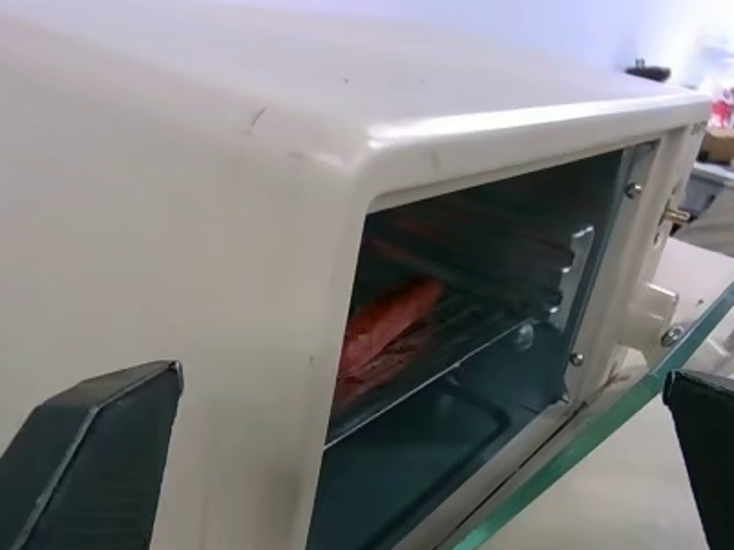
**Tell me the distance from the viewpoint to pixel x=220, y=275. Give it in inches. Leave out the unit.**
5.4

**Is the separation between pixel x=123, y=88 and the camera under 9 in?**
Yes.

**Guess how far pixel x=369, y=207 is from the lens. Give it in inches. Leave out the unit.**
5.0

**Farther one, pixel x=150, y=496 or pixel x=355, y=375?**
pixel x=355, y=375

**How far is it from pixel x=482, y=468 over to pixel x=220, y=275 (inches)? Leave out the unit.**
9.0

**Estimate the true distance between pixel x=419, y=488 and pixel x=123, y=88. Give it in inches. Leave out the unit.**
9.1

